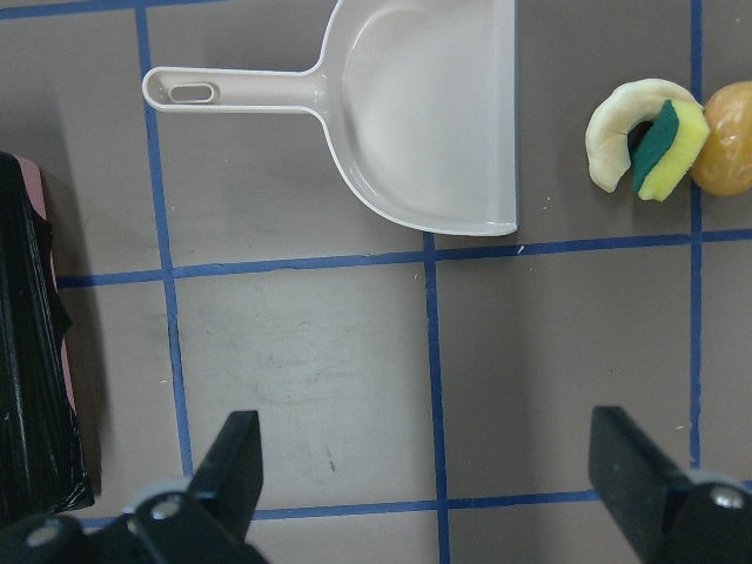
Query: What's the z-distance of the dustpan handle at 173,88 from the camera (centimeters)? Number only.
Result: 40
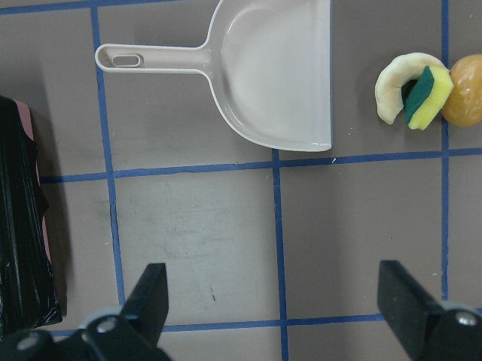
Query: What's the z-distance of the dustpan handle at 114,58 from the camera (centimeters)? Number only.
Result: 41
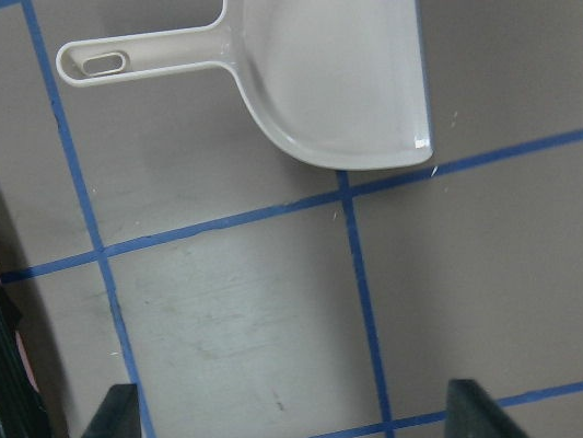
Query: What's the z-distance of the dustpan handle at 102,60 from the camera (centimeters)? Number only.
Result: 37
